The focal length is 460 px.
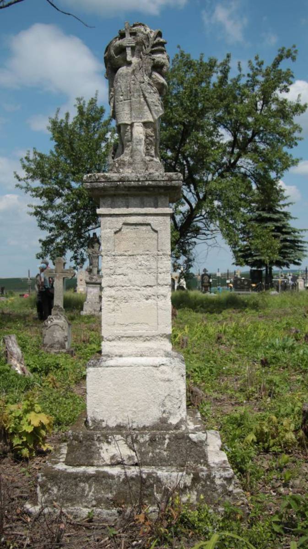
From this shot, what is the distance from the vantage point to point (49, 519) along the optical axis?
3.36 meters

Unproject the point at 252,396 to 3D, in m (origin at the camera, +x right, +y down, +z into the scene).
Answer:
(1.35, 1.67, 6.32)

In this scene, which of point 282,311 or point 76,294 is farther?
point 76,294

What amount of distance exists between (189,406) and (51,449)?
1.98 meters

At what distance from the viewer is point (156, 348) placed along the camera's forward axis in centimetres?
385

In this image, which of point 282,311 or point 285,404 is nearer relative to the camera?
point 285,404

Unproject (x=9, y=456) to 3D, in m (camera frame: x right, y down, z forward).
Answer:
(-1.41, 1.78, 4.49)

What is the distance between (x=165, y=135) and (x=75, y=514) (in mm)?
16887

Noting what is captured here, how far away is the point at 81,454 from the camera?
367 cm

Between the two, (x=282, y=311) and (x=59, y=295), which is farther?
(x=282, y=311)

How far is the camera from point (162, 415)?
3.76 m

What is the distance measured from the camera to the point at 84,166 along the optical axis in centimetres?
1902

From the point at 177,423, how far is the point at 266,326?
8121mm

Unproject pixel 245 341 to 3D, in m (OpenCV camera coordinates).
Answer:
(1.95, 1.44, 9.88)

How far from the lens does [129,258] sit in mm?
3869

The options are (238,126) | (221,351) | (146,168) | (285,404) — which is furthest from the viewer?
(238,126)

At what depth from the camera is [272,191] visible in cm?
1983

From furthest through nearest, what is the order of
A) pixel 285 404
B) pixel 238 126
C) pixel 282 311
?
pixel 238 126
pixel 282 311
pixel 285 404

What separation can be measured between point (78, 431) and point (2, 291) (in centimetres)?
2992

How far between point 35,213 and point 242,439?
54.0 ft

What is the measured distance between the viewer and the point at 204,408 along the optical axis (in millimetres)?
5832

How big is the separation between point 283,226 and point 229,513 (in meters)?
28.2

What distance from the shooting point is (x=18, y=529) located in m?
3.28
